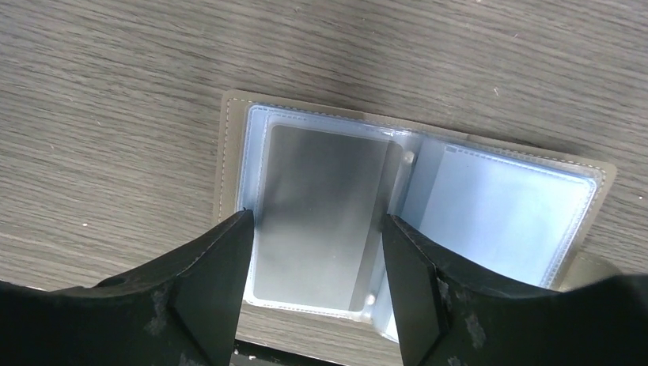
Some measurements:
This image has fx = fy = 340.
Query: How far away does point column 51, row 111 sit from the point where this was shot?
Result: 14.7 cm or so.
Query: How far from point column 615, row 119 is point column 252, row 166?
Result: About 15.2 cm.
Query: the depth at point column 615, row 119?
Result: About 14.1 cm from the camera.
